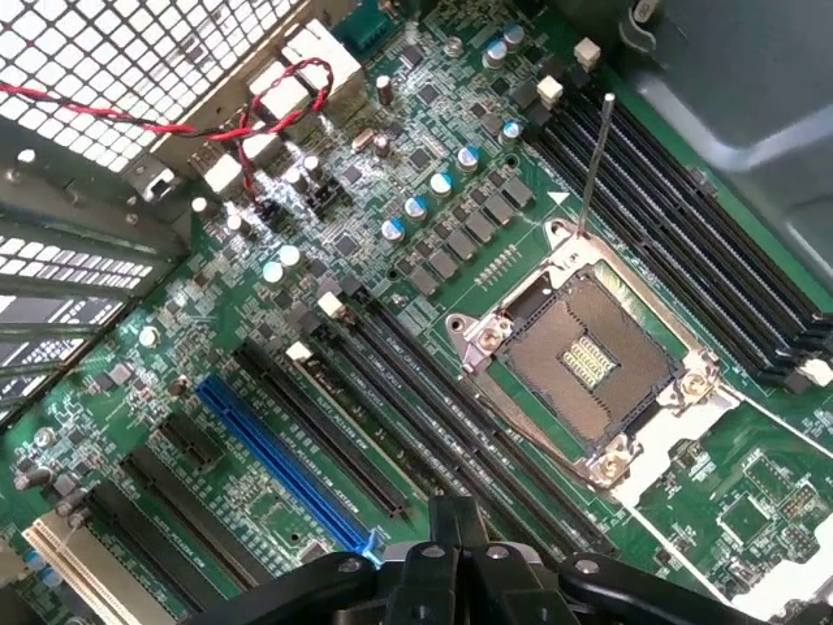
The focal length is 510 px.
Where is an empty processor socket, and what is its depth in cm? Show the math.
Pixel: (592, 358)
Endpoints: (522, 291), (639, 415)
Span in pixels = sqrt((639 - 522)**2 + (415 - 291)**2) = 170 px
True span ~ 6.9 cm
Distance = focal length * true span / span in pixels = 510 * 6.9 / 170 = 20.7 cm
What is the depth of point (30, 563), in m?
0.199
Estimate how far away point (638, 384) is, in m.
0.206
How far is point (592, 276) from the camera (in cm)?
20.5
